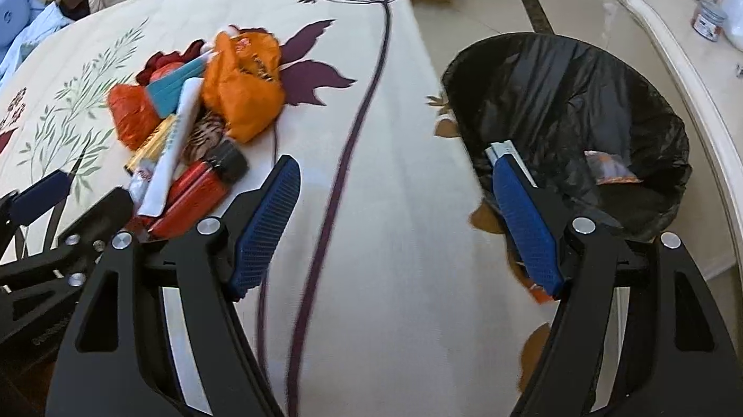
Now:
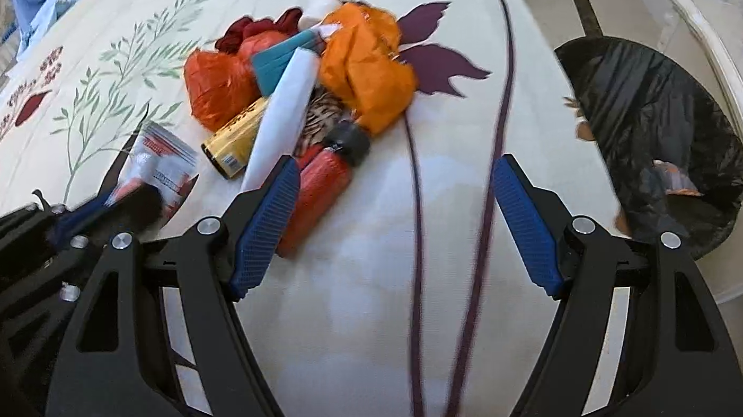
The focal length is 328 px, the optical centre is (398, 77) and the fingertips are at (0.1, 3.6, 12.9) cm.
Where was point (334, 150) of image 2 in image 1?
[209, 159]
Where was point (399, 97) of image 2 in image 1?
[257, 110]
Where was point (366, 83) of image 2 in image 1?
[230, 99]
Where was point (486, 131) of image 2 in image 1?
[339, 135]
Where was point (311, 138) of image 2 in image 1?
[196, 149]
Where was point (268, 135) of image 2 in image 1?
[169, 150]
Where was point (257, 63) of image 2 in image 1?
[152, 90]
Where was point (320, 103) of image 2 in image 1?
[207, 120]
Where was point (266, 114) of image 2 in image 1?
[168, 133]
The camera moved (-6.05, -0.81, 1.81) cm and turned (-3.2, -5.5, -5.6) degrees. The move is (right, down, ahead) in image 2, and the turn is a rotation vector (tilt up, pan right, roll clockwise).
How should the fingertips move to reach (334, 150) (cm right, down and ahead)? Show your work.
Match in image 1: (209, 159)
Lens distortion: too large to triangulate
Estimated depth ≈ 13.5 cm
Right of the camera = (x - centre x) × depth / focal length = (334 - 398) × 13.5 / 328 = -2.6 cm
Down from the camera = (y - centre y) × depth / focal length = (150 - 77) × 13.5 / 328 = 3.0 cm
From the fingertips = (right, down, depth) - fingertips = (-2.6, 3.0, 13.5) - (0.1, 3.6, 12.9) = (-2.7, -0.6, 0.6) cm
Is that point where the fingertips would close? maybe
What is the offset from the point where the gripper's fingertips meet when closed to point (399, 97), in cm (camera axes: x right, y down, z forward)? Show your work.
Match in image 1: (257, 110)
Lens distortion: too large to triangulate
Estimated depth ≈ 15.4 cm
Right of the camera = (x - centre x) × depth / focal length = (399 - 398) × 15.4 / 328 = 0.0 cm
Down from the camera = (y - centre y) × depth / focal length = (97 - 77) × 15.4 / 328 = 0.9 cm
From the fingertips = (right, down, depth) - fingertips = (0.0, 0.9, 15.4) - (0.1, 3.6, 12.9) = (-0.1, -2.7, 2.5) cm
Is that point where the fingertips would close? no
